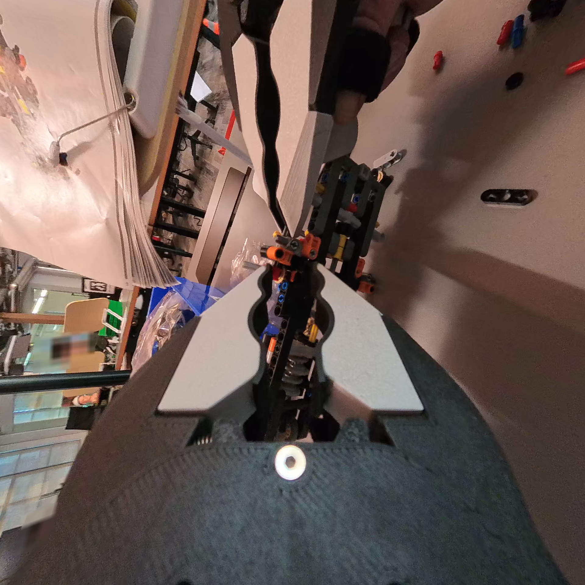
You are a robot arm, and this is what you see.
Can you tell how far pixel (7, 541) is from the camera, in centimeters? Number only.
384.0
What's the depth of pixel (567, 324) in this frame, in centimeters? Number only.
11.7
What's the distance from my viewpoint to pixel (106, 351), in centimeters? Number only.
202.7
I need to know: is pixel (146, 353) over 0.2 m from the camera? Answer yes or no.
Yes.
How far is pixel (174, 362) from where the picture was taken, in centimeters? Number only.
7.5
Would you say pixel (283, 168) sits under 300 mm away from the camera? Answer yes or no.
Yes.
